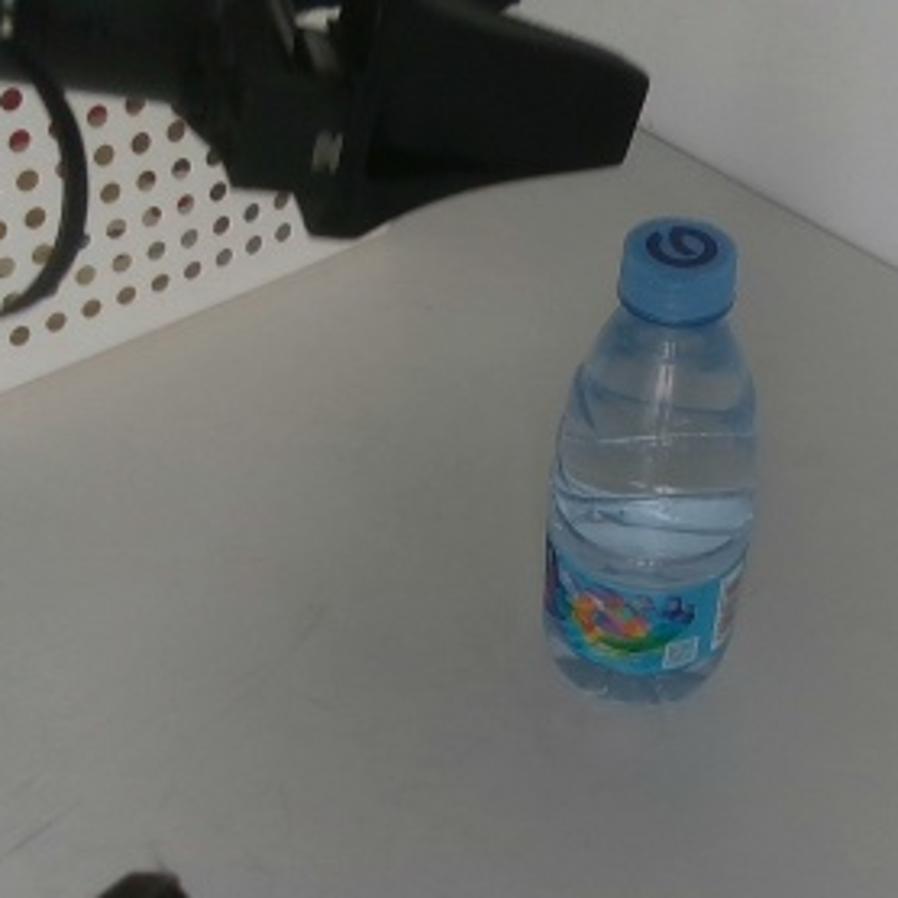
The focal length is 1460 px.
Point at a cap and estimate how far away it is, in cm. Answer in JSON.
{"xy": [676, 289], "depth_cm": 39.4}
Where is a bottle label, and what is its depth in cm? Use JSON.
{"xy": [647, 631], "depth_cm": 46.5}
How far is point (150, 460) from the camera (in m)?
0.583
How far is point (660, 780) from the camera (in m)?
0.485
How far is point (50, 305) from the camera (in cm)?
58.4
